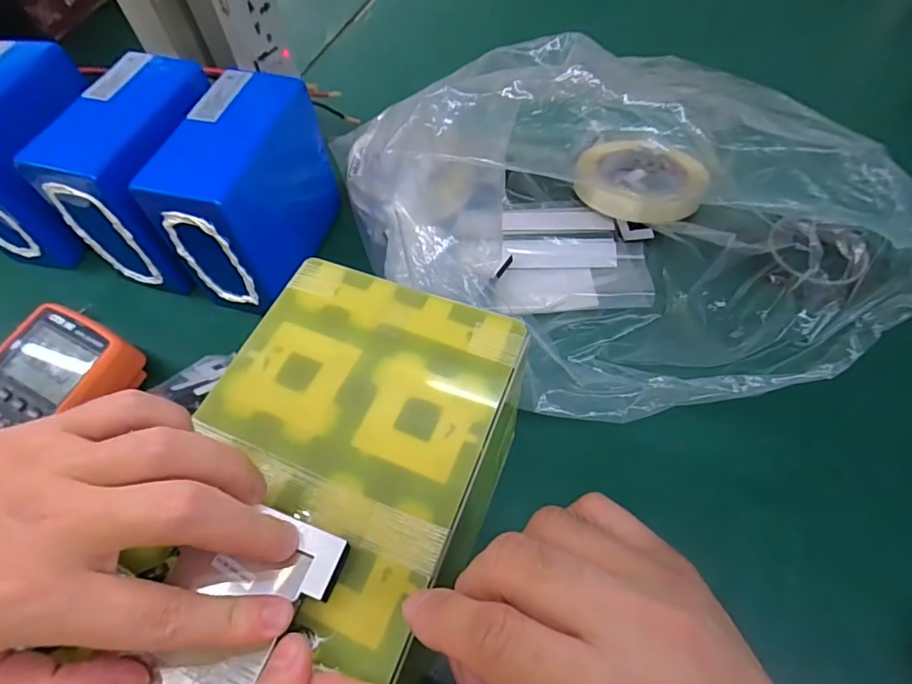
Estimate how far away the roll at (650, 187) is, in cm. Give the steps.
Opposite edges: (575, 168), (707, 188)
True span ≈ 13.5 cm
Span in the image = √((707 - 575)² + (188 - 168)²) = 134 px
Focal length ≈ 500 px
Distance = focal length × true span / span in the image = 500 × 13.5 / 134 = 50.4 cm
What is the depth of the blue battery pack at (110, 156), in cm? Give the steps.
Opposite edges: (140, 52), (140, 283)
True span ≈ 20.6 cm
Span in the image = 283 - 52 = 231 px
Distance = focal length × true span / span in the image = 500 × 20.6 / 231 = 44.6 cm
